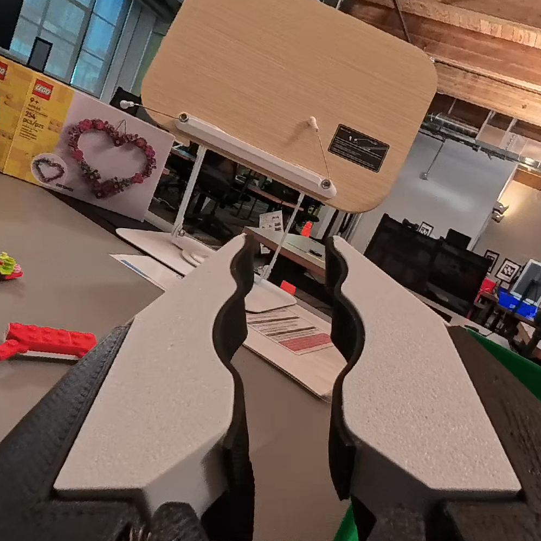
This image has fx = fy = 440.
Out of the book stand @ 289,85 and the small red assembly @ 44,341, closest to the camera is the small red assembly.
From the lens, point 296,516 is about twenty-three centimetres away.
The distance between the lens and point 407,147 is fifty-five centimetres.
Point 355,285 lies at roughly eleven centimetres from the camera.
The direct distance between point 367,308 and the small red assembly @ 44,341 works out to twenty-two centimetres.
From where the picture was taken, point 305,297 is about one hundred ninety-one centimetres away.
